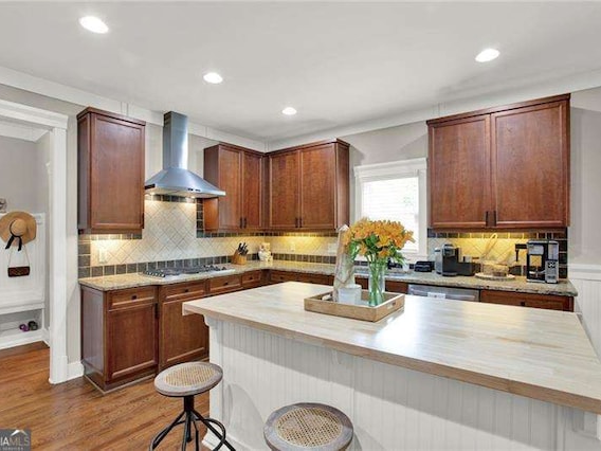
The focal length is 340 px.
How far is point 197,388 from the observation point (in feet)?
5.67

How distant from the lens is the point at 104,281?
318 cm

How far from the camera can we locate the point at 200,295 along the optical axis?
3.58 m

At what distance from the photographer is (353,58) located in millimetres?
2660

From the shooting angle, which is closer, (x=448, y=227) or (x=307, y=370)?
(x=307, y=370)

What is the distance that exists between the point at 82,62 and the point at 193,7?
1273mm

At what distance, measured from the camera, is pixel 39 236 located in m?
4.27

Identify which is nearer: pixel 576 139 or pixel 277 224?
pixel 576 139

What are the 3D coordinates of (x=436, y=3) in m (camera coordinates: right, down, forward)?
(0.81, -1.32, 2.00)

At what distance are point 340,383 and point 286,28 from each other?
7.17 feet

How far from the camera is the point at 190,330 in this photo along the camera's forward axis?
3.50 m

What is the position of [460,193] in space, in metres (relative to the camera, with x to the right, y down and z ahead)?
(1.57, -0.32, 3.30)

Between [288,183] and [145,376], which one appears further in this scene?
[288,183]

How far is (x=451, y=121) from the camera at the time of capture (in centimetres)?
333

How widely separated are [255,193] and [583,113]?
366cm

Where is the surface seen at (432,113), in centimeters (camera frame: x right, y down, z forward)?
(146, -124, 372)

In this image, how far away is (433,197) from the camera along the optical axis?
3444mm

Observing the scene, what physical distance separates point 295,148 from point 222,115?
102cm

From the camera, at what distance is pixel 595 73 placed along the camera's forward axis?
2.90 m

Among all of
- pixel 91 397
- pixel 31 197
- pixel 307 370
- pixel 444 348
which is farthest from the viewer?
pixel 31 197

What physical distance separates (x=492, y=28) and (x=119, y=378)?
3.96 metres

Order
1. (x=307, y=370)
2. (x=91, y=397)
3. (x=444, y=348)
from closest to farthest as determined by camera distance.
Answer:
1. (x=444, y=348)
2. (x=307, y=370)
3. (x=91, y=397)

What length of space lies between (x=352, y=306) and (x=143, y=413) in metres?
2.01
